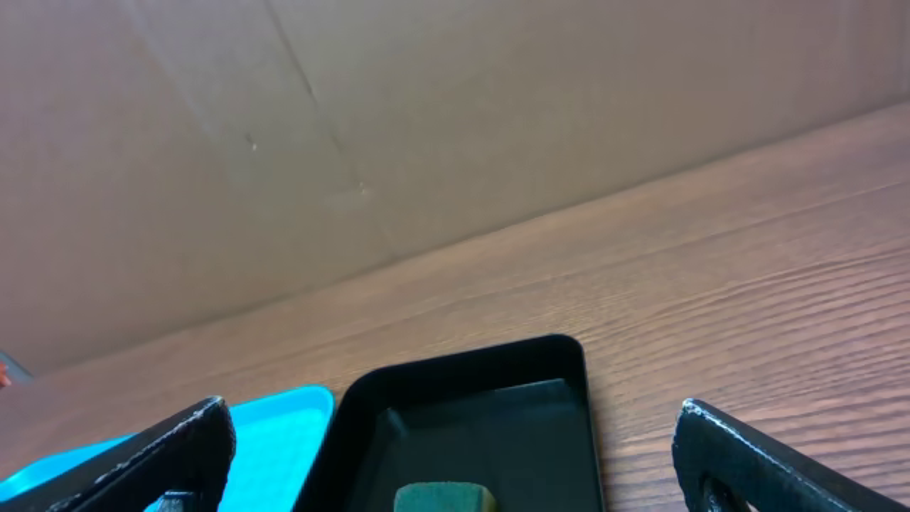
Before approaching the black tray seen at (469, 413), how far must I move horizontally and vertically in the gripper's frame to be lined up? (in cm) right: 1.3 cm and down: 18.7 cm
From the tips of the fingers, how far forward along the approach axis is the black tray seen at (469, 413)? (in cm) 20.0 cm
